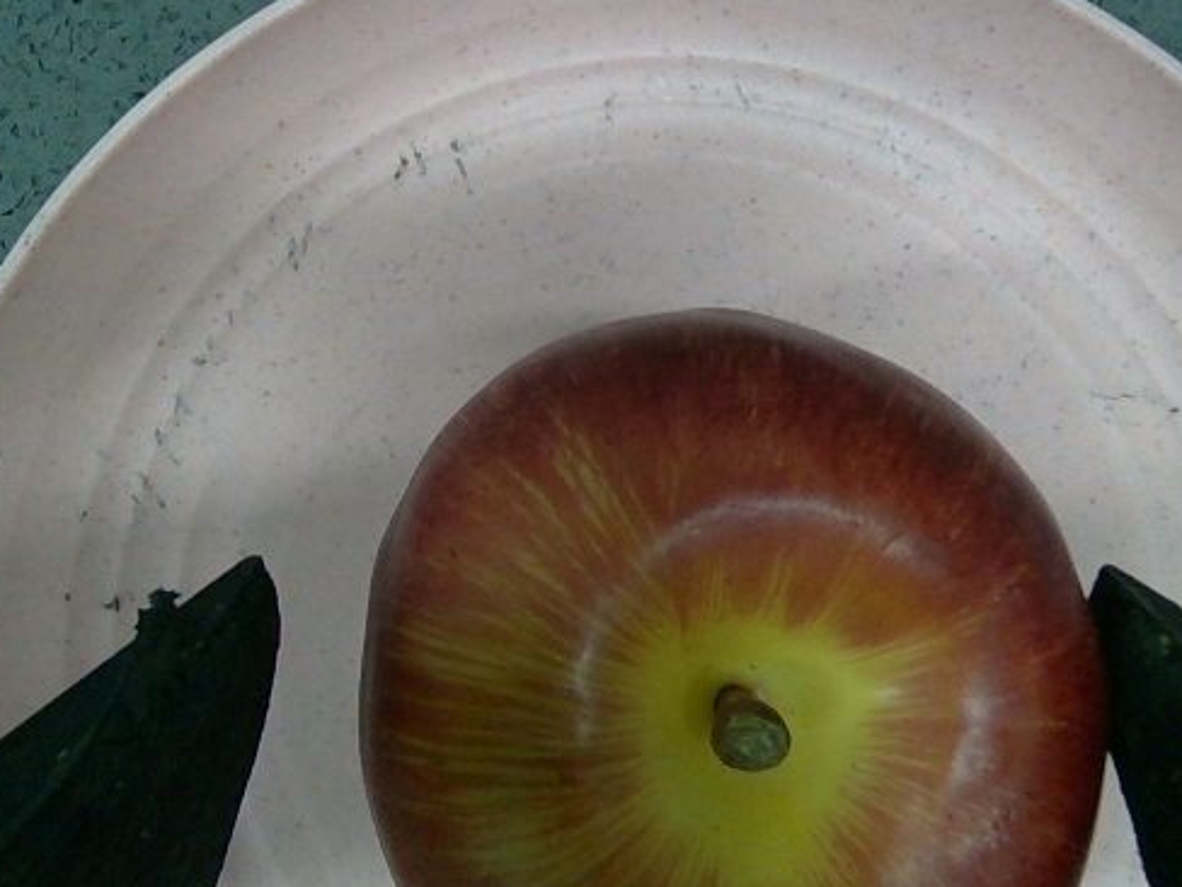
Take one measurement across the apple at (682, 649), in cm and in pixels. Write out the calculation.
True span ≈ 6.8 cm
Endpoints: (366, 649), (1096, 649)
Span in the image = 1096 - 366 = 730 px
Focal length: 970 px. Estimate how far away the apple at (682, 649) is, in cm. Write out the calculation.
Distance = focal length · true span / span in the image = 970 · 6.8 / 730 = 9.0 cm
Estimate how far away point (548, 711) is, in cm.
8.2
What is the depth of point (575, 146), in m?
0.163
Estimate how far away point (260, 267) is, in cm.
15.5
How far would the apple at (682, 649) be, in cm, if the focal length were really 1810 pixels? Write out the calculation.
Distance = focal length · true span / span in the image = 1810 · 6.8 / 730 = 16.9 cm
